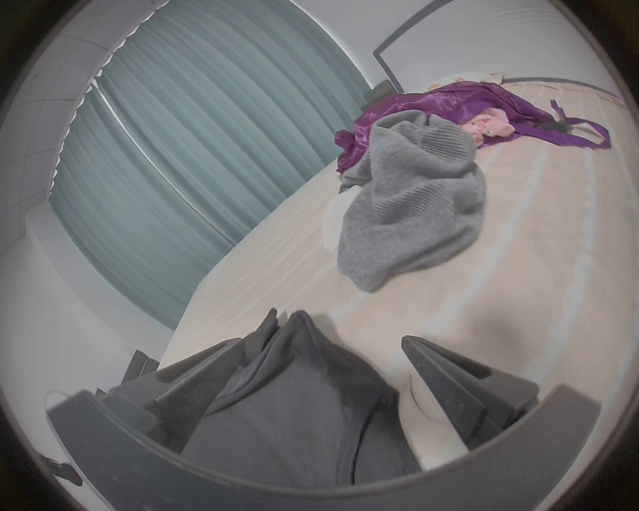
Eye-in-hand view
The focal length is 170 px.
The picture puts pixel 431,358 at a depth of 0.062 meters.
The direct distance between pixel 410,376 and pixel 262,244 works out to 0.561 meters.
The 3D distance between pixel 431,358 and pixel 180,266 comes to 1.954 meters.
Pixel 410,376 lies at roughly 0.095 meters from the camera.
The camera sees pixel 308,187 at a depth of 0.800 meters.
